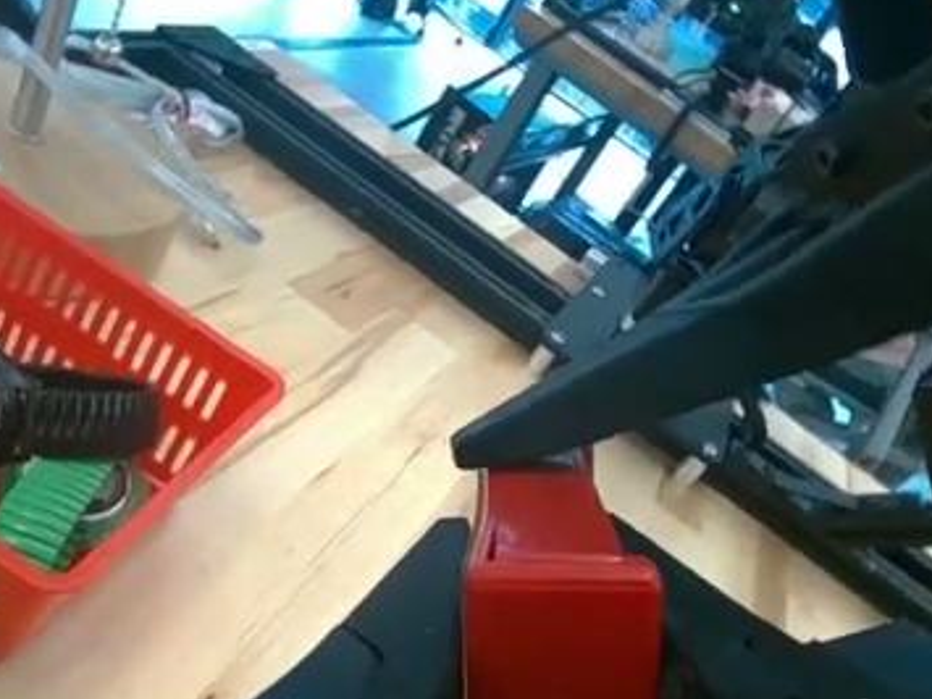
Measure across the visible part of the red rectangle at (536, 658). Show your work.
Physical span ≈ 1.7 cm
Endpoints: (463, 658), (660, 658)
Span in pixels = 660 - 463 = 197 px
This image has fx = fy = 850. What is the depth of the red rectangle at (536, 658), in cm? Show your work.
Depth = focal length * physical span / span in pixels = 850 * 1.7 / 197 = 7.3 cm
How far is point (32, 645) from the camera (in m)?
0.227
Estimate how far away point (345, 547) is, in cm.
31.6
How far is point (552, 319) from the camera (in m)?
0.526
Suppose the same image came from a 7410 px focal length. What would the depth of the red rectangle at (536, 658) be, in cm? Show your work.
Depth = focal length * physical span / span in pixels = 7410 * 1.7 / 197 = 63.9 cm
